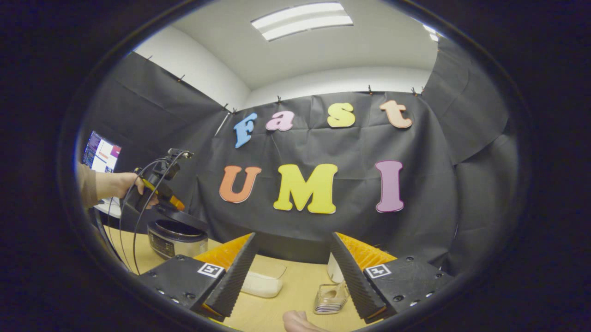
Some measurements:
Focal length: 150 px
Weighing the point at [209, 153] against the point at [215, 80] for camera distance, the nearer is the point at [209, 153].
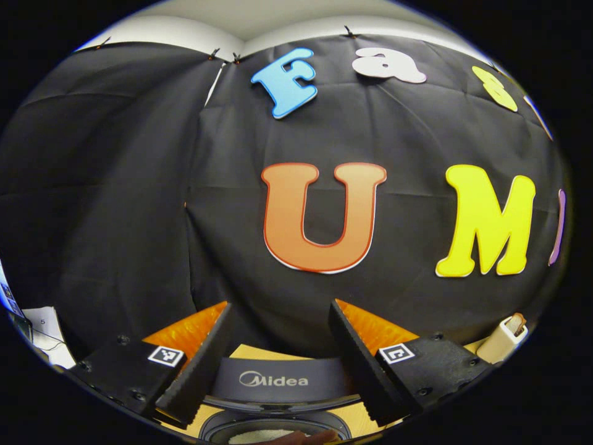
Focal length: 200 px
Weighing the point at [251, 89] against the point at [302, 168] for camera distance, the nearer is the point at [302, 168].
